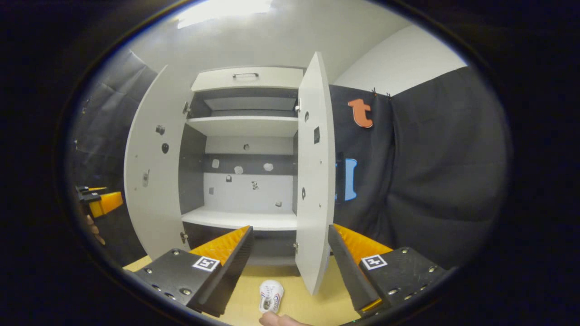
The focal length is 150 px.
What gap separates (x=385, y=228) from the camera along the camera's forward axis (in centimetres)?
86.2

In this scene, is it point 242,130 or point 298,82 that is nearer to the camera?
point 298,82

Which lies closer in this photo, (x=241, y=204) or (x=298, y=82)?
(x=298, y=82)

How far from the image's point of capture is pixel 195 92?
485 millimetres

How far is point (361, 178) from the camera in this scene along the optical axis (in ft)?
3.037

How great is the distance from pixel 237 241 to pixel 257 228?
0.405 meters

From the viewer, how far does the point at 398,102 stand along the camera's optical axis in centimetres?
86.5

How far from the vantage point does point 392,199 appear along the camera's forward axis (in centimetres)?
86.3

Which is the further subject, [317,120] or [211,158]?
[211,158]

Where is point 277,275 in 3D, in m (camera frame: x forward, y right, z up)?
(0.488, -0.065, -0.567)

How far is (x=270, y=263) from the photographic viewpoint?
454 mm

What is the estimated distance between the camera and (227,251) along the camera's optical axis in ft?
0.293

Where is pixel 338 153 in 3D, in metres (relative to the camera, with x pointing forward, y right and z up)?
(0.926, 0.312, 0.100)

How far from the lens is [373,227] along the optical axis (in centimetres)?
91.8

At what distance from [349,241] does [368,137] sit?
1.041 m

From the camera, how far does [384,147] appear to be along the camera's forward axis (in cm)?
90.9

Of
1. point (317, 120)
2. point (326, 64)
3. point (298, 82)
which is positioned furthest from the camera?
point (326, 64)

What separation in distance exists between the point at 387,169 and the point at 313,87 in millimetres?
910

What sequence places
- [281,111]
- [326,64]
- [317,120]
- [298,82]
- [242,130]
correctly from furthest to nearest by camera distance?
1. [326,64]
2. [281,111]
3. [242,130]
4. [298,82]
5. [317,120]

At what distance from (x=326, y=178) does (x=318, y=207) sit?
82 millimetres

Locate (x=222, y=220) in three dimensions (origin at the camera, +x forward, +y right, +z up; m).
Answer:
(0.497, -0.276, -0.246)

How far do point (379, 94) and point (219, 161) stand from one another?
4.590 feet

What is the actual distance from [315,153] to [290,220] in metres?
0.378
